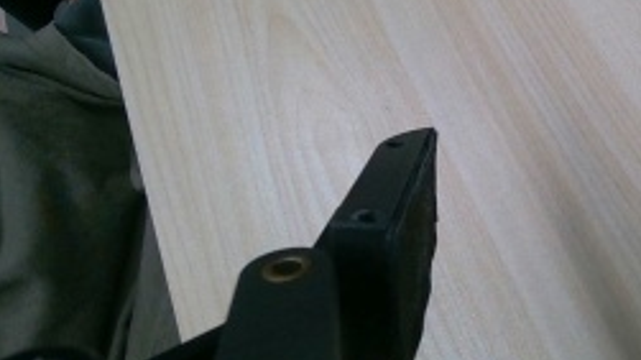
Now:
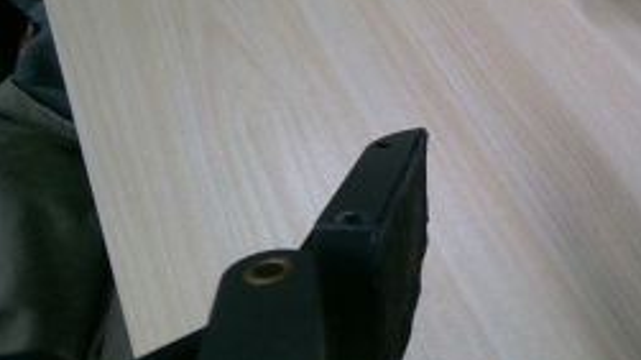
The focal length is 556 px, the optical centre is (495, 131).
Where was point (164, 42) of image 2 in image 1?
[223, 29]
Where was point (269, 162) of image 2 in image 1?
[338, 180]
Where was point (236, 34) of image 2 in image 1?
[303, 30]
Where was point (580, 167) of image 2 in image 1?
out of view
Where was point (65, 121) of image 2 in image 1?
[104, 90]
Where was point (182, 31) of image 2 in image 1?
[243, 20]
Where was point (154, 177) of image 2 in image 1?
[211, 181]
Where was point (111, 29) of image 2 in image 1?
[165, 8]
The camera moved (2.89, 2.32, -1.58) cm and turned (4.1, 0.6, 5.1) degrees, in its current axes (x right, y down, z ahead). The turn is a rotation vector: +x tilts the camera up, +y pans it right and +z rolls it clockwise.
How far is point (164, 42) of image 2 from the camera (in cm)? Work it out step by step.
Match in image 1: (223, 29)
Lens distortion: small
Corrected for the turn = (223, 29) rotated by (-4.1, -0.6, -5.1) degrees = (212, 94)
Parallax in y = 94 - 42 = 52 px
Pixels from centre = 94 - 131 = -37 px
Depth = (focal length * move down - pixels from centre * move ahead) / parallax = (556 * 2.32 - (-37) * (-1.58)) / 52 = (1289.92 - 58.46) / 52 = 1231.46 / 52 = 23.7 cm
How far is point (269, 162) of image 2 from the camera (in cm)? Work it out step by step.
Match in image 1: (338, 180)
Lens distortion: small
Corrected for the turn = (338, 180) rotated by (-4.1, -0.6, -5.1) degrees = (337, 235)
Parallax in y = 235 - 162 = 73 px
Pixels from centre = 235 - 131 = 104 px
Depth = (focal length * move down - pixels from centre * move ahead) / parallax = (556 * 2.32 - 104 * (-1.58)) / 73 = (1289.92 - (-164.32)) / 73 = 1454.24 / 73 = 19.9 cm
